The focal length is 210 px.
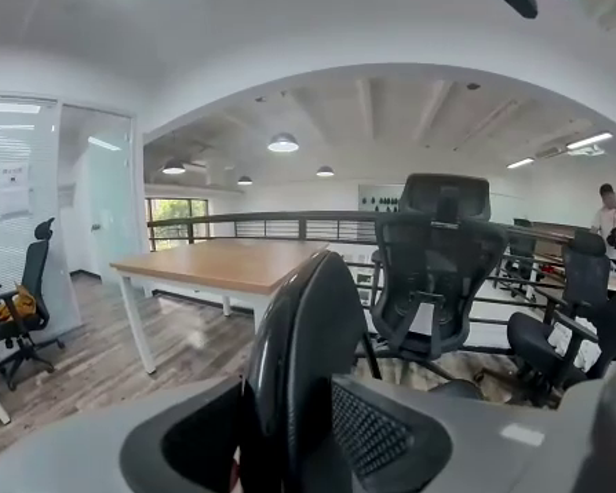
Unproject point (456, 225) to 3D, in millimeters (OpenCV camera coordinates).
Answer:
(525, -87, 667)

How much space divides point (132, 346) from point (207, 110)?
2.44 metres

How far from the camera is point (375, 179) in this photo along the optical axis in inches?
235.23

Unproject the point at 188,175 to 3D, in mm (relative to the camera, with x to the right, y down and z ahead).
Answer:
(-3220, -2037, 5085)

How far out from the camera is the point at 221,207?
7.04 metres

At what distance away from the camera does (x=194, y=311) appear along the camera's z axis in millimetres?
1940

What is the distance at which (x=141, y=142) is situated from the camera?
205.1cm

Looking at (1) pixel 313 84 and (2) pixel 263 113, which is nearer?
(1) pixel 313 84

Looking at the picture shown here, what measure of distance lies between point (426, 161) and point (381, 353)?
598.5cm

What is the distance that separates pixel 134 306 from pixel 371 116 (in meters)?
5.76

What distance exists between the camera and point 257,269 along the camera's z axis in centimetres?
77.7

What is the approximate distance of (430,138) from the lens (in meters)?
5.24

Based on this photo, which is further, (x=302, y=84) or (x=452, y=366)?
(x=302, y=84)

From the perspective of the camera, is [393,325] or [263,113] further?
[263,113]

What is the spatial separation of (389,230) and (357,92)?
4.52m

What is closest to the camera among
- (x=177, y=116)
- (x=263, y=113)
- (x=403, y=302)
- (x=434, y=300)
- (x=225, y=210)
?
(x=434, y=300)

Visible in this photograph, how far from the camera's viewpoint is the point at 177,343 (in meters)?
1.35

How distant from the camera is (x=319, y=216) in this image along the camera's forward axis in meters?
1.73

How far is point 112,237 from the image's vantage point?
2.13 m

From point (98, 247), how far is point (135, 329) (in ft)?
7.98

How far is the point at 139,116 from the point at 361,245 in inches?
120.49

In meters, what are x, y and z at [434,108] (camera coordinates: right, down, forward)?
(2.868, -3.165, 3.999)

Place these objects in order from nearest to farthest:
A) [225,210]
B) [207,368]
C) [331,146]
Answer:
[207,368] → [331,146] → [225,210]
